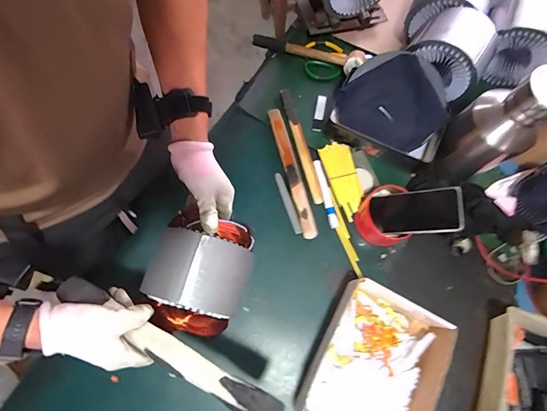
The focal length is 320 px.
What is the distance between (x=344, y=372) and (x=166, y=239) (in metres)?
0.372

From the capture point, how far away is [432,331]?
0.569m

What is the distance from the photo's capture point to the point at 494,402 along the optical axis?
0.552 meters

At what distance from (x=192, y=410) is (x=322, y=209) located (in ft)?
1.385

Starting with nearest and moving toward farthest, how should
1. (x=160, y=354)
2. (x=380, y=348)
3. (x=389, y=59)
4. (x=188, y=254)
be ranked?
(x=160, y=354) → (x=188, y=254) → (x=380, y=348) → (x=389, y=59)

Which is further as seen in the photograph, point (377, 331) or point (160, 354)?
point (377, 331)

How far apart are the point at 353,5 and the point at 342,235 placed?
50.2 cm

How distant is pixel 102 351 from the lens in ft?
1.256

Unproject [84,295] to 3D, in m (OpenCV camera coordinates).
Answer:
(-0.240, 0.114, 0.414)

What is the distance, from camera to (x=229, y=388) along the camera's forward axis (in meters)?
0.395

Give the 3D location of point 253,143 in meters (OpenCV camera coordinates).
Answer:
(-0.043, -0.135, 0.703)

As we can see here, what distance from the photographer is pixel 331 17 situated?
73.1 cm

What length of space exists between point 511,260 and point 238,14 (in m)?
1.964

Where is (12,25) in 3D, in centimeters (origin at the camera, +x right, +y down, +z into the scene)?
(-17.5, -12.0, 21.8)

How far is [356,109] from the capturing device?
0.638m

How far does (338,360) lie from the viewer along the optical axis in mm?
559

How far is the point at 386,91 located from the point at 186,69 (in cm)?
39.9

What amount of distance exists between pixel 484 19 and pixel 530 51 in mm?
130

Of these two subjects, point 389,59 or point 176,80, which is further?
point 389,59

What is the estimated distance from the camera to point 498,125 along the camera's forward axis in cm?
53.1

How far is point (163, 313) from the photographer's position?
17.99 inches

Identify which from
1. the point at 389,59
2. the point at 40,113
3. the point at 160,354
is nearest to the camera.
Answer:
the point at 40,113

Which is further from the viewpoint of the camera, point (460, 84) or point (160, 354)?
point (460, 84)
